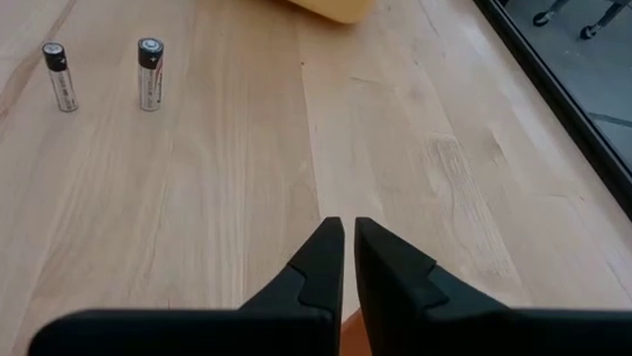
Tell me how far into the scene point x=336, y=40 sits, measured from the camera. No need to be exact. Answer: Approximately 372 millimeters.
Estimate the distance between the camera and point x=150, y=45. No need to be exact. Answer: Approximately 212 millimeters.
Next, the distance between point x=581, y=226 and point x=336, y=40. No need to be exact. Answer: Approximately 273 millimeters.
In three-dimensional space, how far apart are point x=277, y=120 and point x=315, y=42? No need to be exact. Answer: Approximately 124 millimeters.
